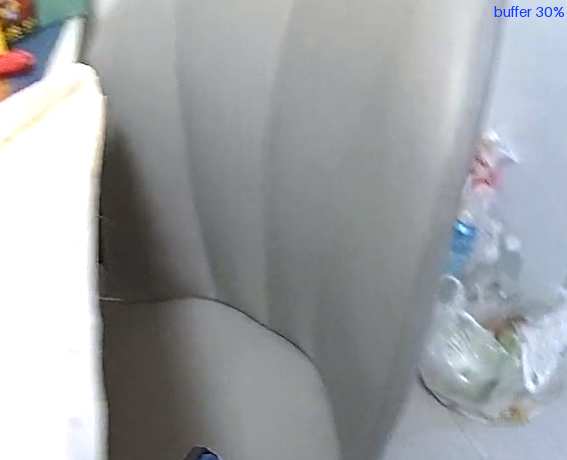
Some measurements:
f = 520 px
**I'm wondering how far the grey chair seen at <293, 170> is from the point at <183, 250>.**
Around 210 mm.

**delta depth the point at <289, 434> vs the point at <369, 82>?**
Around 107 mm.

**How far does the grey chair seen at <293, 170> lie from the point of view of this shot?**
Around 490 mm.

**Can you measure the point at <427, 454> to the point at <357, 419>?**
Around 552 mm.

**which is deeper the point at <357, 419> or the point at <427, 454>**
The point at <427, 454>.

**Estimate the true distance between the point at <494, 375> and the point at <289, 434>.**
Around 528 mm.

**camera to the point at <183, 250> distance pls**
Around 634 mm.

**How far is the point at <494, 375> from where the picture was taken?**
Around 860 mm.

